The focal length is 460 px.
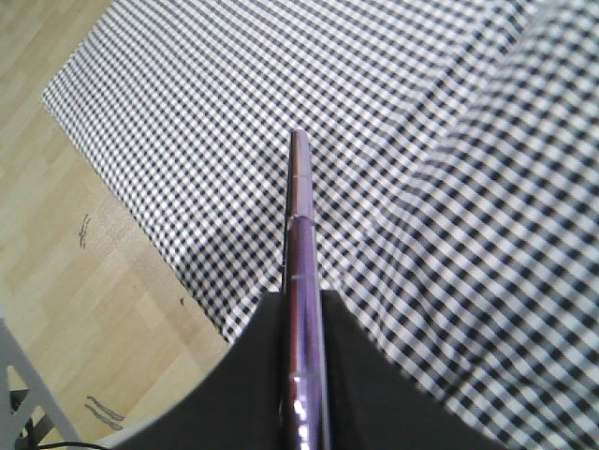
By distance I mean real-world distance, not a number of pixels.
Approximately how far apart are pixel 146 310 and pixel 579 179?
1304 mm

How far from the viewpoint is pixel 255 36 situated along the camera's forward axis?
0.850 m

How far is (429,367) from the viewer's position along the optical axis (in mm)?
467

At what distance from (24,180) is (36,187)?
0.111 m

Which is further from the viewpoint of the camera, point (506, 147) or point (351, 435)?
point (506, 147)

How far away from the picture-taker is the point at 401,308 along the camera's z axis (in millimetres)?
484

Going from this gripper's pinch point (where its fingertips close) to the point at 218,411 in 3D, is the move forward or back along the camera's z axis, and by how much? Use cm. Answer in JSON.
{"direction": "back", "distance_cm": 5.1}

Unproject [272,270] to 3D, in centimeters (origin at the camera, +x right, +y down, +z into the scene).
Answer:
(-4.3, 8.7, 67.1)

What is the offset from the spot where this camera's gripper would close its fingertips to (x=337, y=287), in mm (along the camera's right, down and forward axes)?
(41, 62, 437)

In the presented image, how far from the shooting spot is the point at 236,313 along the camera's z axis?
672 mm

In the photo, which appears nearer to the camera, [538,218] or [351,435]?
[351,435]

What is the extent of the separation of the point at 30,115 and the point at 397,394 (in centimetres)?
249.6

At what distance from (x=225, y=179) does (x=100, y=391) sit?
40.13 inches

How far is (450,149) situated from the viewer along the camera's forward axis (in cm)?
53.1

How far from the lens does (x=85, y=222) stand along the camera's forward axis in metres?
1.715

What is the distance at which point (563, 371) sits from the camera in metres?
0.414

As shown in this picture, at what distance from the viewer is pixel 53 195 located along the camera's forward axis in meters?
1.864

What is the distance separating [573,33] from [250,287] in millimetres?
508

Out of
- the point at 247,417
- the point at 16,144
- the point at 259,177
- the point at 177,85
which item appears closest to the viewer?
the point at 247,417

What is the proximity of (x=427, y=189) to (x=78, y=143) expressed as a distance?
0.799m

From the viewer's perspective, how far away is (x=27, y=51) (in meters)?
2.401

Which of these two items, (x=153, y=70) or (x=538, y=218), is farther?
(x=153, y=70)

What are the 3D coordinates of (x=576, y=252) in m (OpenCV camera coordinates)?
(0.249, 0.038, 0.428)

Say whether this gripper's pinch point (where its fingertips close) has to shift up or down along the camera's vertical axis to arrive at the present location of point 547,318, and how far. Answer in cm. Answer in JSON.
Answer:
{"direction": "down", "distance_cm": 6.9}

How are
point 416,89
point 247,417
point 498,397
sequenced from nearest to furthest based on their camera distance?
1. point 247,417
2. point 498,397
3. point 416,89

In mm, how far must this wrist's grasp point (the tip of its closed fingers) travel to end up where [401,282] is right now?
389

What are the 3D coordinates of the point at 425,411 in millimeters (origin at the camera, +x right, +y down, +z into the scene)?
(18, 29, 69)
